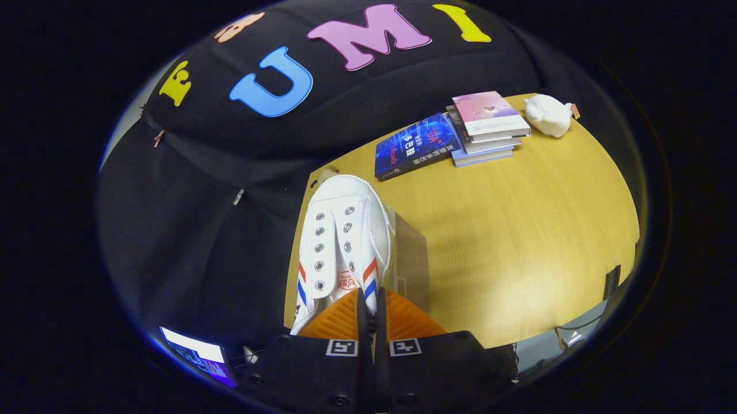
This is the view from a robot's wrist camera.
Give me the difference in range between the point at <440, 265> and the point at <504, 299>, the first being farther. Just about 11.4 cm.
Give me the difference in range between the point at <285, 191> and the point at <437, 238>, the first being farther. Just about 67.4 cm.
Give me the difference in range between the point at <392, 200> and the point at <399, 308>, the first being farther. Just about 41.9 cm.
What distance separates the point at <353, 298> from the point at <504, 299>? 29.9 cm
